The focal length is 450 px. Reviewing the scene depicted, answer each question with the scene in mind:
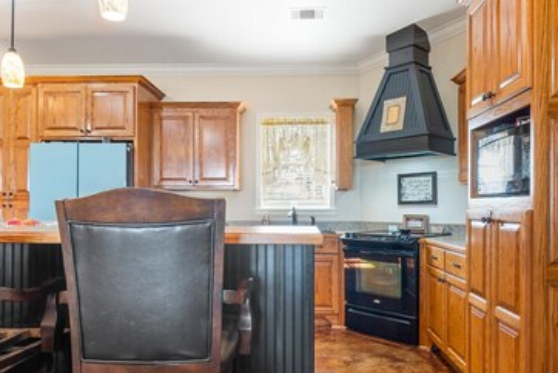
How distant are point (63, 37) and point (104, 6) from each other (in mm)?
2675

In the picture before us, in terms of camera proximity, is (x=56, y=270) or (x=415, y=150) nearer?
(x=56, y=270)

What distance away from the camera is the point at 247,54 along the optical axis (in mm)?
4682

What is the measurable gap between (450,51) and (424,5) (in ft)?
2.03

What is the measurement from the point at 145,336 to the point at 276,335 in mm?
609

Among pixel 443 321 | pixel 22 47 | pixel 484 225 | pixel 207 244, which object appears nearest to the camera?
pixel 207 244

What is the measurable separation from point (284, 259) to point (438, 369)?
1.91 meters

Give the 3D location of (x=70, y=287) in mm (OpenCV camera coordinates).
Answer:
(-595, 292, 1296)

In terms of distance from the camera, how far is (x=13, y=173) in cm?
439

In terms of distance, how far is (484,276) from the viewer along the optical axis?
2230 millimetres

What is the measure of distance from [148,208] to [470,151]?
192 centimetres

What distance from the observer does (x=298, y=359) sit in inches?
67.6

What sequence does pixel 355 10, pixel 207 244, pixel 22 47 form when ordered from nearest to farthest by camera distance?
pixel 207 244, pixel 355 10, pixel 22 47

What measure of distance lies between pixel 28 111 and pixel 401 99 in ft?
11.4

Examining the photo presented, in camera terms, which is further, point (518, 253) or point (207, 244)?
point (518, 253)

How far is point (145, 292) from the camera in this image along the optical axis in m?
1.27

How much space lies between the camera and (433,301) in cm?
325

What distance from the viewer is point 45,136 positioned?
436 cm

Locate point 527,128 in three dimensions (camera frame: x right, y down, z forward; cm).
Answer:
(107, -24, 192)

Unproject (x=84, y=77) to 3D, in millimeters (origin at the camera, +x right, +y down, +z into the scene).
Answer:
(-1794, -990, 4329)

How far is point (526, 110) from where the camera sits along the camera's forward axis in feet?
6.30

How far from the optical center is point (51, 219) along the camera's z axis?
13.9 feet

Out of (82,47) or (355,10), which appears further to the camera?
(82,47)
